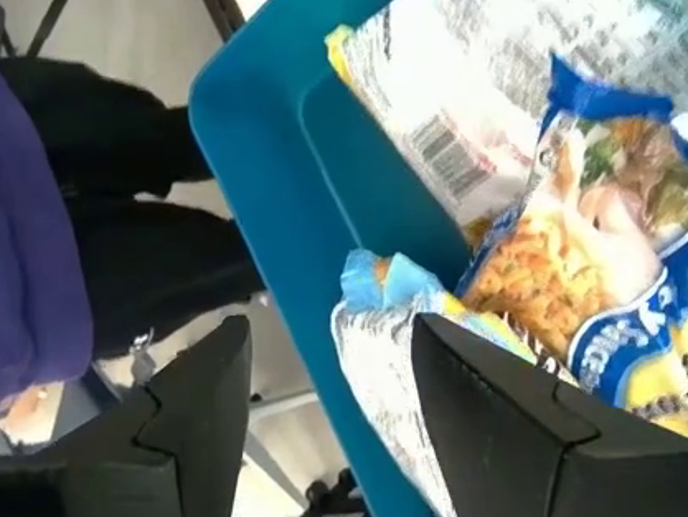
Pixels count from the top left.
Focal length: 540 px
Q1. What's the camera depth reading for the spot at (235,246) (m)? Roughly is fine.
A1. 0.74 m

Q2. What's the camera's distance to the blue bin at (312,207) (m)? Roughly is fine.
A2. 0.27 m

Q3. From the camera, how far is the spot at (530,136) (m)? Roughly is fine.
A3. 0.18 m

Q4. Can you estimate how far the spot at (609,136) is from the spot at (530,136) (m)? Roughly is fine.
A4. 0.04 m

